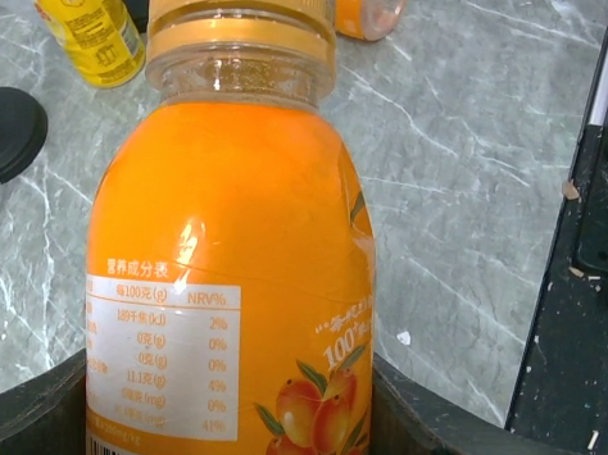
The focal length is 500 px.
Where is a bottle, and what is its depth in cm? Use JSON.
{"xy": [228, 304], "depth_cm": 8.2}
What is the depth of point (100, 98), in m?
0.472
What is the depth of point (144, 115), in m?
0.452
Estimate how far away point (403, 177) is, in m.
0.380
